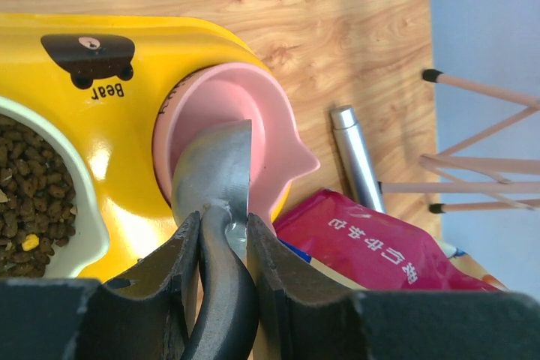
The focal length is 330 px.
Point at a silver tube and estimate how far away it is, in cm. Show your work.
Position in the image: (346, 129)
Edges: (343, 165), (369, 157)
Span in pixels = √((369 − 343)² + (165 − 157)²) = 27 px
True span ≈ 3.1 cm
Depth = focal length × true span / span in pixels = 330 × 3.1 / 27 = 37.9 cm
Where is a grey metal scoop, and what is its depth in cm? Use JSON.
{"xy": [209, 187], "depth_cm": 15.3}
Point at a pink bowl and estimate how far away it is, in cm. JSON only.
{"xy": [232, 91], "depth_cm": 26.1}
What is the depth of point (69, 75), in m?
0.179
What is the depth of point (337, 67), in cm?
38.7
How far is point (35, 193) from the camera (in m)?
0.183
